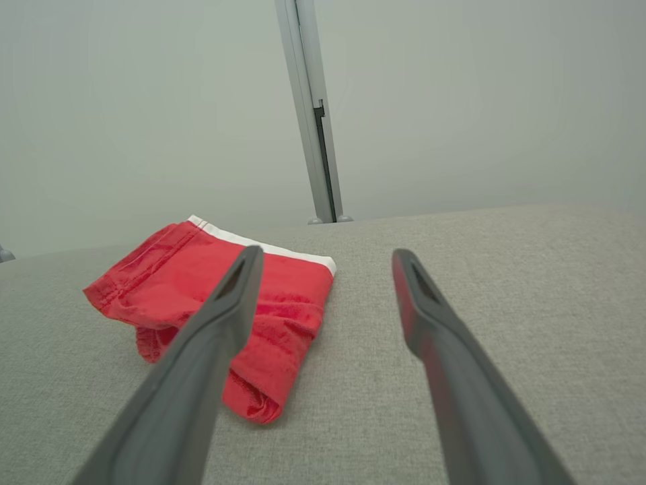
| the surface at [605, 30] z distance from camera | 51.8 cm |
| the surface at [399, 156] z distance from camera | 67.7 cm |
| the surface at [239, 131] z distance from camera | 70.1 cm |
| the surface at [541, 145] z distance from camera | 62.2 cm |
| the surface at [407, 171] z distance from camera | 69.0 cm |
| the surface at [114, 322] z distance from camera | 32.4 cm |
